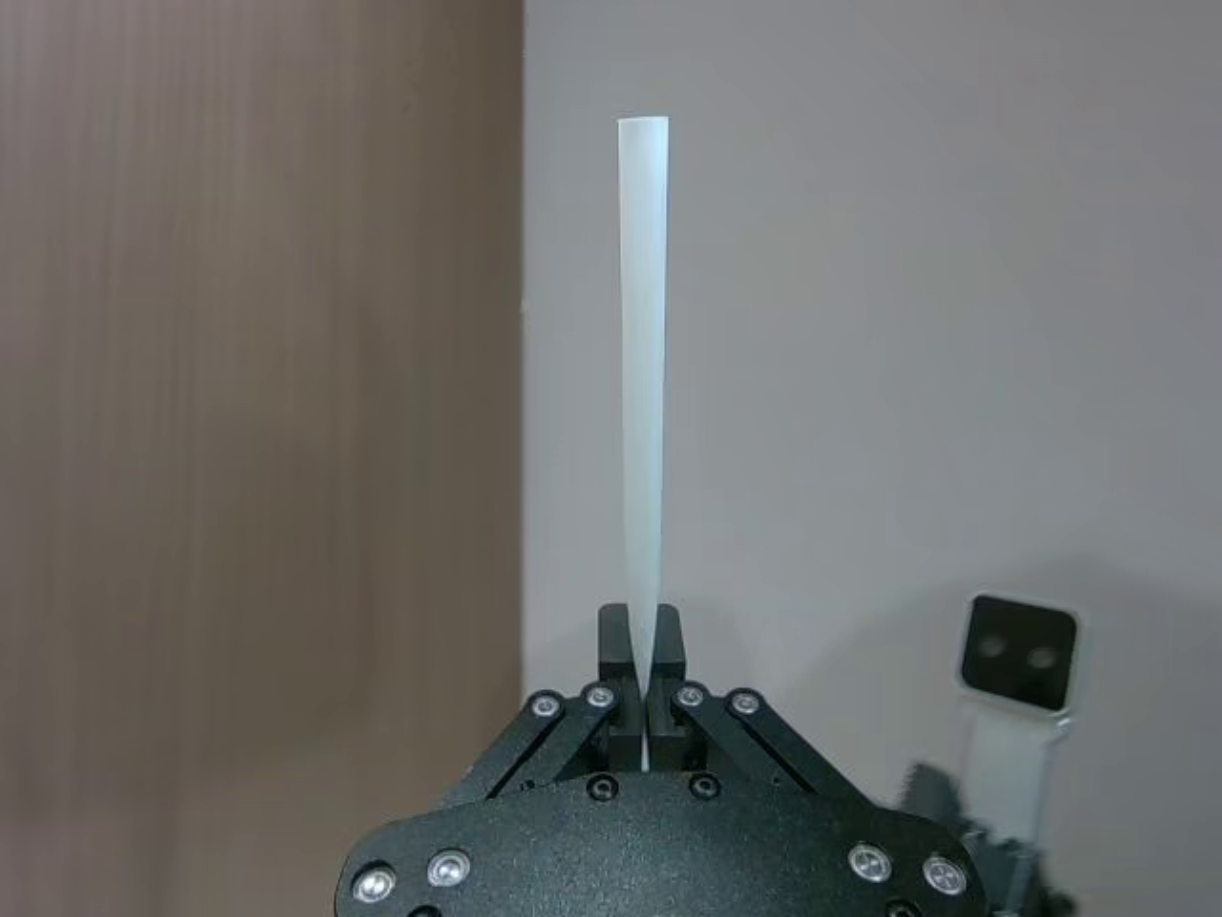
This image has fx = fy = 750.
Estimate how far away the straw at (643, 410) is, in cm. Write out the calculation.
Physical span ≈ 11.7 cm
Edge pixels: (643, 117), (643, 702)
Span in the image = 702 - 117 = 585 px
Depth = focal length × physical span / span in the image = 750 × 11.7 / 585 = 15.0 cm
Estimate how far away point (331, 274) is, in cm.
60.9
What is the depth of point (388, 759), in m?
0.693
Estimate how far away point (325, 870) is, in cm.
60.8
